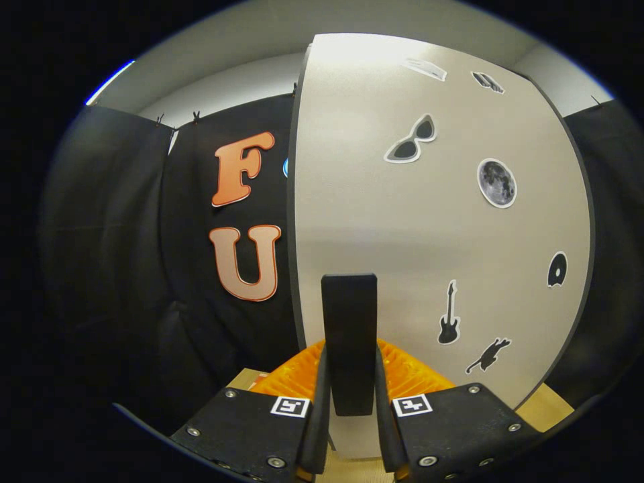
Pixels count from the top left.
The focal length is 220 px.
(1) Camera distance of the spot at pixel <423, 374>?
Solution: 7.9 cm
(2) What's the camera depth reading for the shoe cabinet door at <437, 222>?
Solution: 14.0 cm
(3) Estimate the distance between the camera and the spot at pixel <274, 323>.
Solution: 75.5 cm
(4) Measure how far the spot at pixel <235, 171> and the shoe cabinet door at <437, 222> are from each other.
Solution: 81.5 cm
